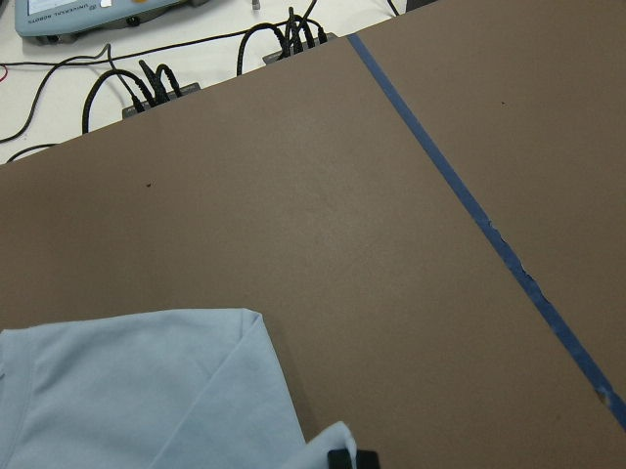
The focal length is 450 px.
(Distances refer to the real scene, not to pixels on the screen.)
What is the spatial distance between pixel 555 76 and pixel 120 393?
1.357ft

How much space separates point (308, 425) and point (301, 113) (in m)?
0.24

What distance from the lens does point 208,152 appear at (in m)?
0.37

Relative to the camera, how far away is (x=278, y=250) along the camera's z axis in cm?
32.5

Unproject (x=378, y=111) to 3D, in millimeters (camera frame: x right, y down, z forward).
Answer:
(53, -102, 379)

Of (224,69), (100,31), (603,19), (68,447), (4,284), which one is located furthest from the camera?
(100,31)

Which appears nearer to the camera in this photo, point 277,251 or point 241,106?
point 277,251

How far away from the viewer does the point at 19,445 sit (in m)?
0.27

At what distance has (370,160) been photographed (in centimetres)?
35.7

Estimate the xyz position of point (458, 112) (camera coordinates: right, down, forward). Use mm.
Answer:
(119, -99, 373)

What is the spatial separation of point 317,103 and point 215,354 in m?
0.22

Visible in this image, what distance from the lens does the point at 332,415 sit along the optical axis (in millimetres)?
271

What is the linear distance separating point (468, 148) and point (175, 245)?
0.776 ft

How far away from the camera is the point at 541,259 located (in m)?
0.31

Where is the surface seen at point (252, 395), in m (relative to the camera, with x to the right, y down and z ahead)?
(-0.037, 0.098, 0.273)

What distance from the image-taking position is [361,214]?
334mm

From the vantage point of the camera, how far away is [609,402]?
263 millimetres

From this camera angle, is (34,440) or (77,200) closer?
(34,440)

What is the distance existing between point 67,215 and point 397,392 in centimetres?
27.8

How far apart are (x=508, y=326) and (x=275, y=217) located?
0.18m

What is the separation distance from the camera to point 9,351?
30.2 cm

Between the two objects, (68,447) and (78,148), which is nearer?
(68,447)

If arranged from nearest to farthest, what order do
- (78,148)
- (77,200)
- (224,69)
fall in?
(77,200) → (78,148) → (224,69)
